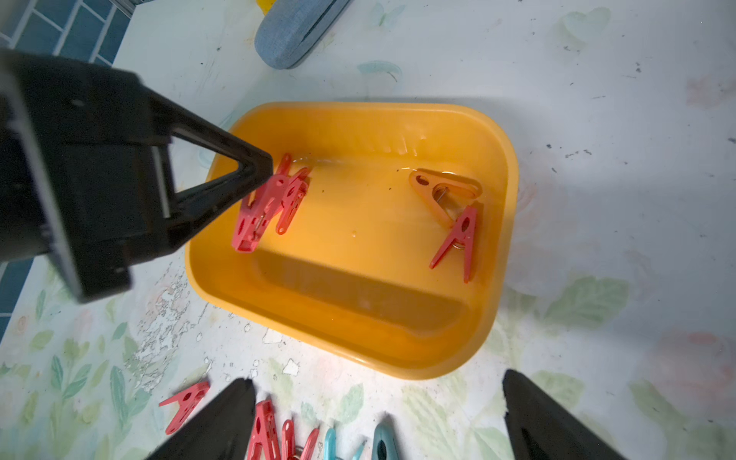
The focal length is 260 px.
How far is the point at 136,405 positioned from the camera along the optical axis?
28.8 centimetres

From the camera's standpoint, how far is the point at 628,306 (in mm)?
175

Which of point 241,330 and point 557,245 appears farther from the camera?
point 241,330

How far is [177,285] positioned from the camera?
1.009 feet

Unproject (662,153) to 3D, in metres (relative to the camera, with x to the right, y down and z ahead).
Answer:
(0.212, -0.057, 0.188)

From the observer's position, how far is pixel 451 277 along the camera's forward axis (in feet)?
0.70

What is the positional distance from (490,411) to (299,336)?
5.71 inches

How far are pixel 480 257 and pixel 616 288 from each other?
89 mm

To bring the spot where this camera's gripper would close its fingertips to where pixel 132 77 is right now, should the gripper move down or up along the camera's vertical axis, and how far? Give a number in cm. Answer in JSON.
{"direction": "up", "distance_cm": 10.1}

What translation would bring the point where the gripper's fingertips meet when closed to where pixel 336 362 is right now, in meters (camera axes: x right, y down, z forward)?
(-0.031, 0.052, 0.134)

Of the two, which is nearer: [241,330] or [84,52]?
[241,330]

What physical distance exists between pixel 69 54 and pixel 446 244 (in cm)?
72.3

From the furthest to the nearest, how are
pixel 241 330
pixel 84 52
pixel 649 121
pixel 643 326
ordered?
1. pixel 84 52
2. pixel 241 330
3. pixel 649 121
4. pixel 643 326

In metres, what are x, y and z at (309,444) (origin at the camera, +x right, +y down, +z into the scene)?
(-0.050, 0.158, 0.213)

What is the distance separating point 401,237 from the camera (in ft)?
0.77

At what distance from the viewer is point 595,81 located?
0.21 m

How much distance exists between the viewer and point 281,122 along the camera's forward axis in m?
0.24

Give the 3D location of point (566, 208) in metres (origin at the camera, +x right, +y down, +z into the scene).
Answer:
(0.151, -0.021, 0.200)

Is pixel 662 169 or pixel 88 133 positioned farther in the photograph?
pixel 662 169

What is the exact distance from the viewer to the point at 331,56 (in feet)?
1.02

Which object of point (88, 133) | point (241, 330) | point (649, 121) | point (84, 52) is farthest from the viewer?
point (84, 52)

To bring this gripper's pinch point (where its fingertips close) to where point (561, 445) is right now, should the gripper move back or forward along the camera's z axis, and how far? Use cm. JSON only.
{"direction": "back", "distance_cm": 3.5}

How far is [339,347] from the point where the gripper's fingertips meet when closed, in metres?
0.07

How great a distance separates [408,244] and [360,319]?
2.90 inches

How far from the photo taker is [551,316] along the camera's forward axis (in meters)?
0.19

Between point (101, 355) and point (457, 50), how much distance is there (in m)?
0.53

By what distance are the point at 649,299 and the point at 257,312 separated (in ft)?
0.89
